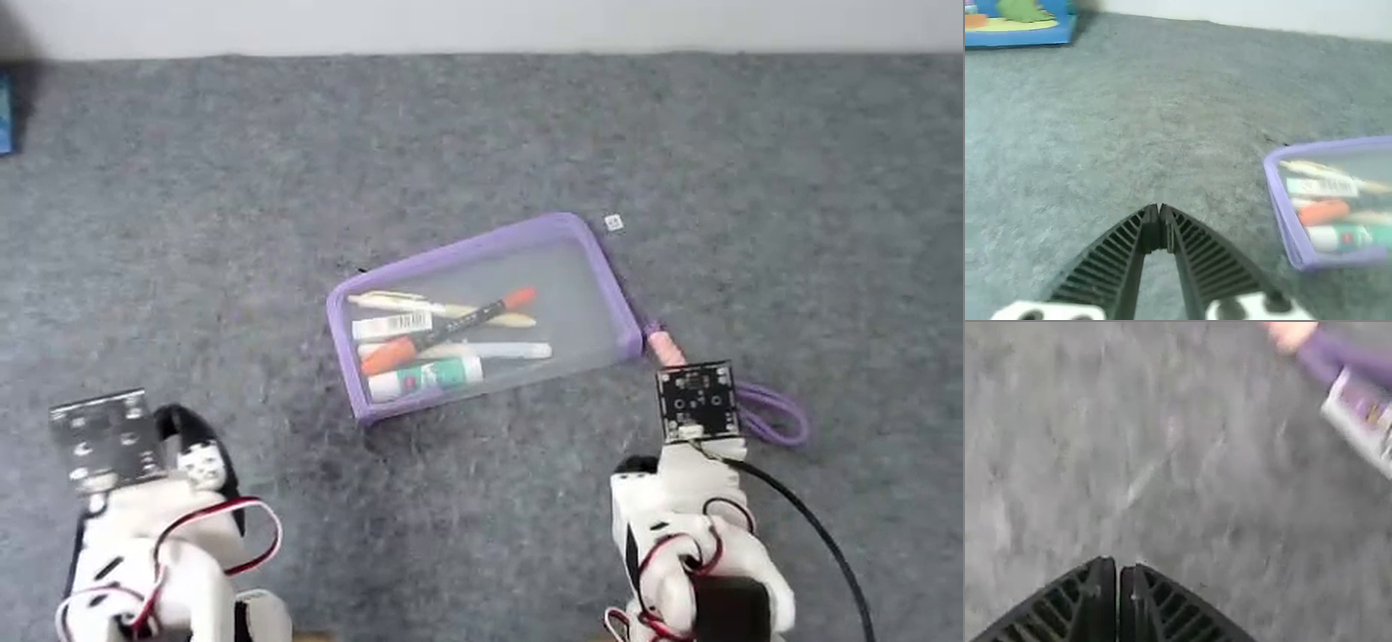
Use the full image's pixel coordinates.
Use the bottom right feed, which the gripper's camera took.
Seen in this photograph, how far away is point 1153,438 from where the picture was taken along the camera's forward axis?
0.177 meters

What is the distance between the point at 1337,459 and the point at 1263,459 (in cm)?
2.2

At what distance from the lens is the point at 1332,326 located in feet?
0.628

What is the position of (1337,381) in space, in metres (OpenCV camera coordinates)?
(0.049, -0.031, 0.185)

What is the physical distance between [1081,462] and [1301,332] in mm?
76

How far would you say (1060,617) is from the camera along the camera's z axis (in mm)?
111

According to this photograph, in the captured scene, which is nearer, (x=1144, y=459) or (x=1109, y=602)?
(x=1109, y=602)

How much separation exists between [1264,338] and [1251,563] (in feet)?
0.232

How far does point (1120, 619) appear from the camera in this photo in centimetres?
12.4

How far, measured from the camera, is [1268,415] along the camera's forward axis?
182mm

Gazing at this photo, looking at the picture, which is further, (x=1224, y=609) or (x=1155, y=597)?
(x=1224, y=609)

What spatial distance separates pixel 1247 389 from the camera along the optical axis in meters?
0.184

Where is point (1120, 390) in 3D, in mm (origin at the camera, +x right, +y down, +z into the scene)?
(-17, -27, 180)

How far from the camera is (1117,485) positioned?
17.3 cm

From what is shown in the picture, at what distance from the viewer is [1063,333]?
0.602 ft

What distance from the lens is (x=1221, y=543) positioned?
0.561ft

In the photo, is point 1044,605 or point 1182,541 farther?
point 1182,541

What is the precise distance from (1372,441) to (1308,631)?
6.0 cm

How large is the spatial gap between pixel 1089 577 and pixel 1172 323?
9.5cm

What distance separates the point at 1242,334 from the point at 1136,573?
0.094 metres

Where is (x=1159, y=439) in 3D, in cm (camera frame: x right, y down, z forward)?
(-0.6, -1.2, 17.7)
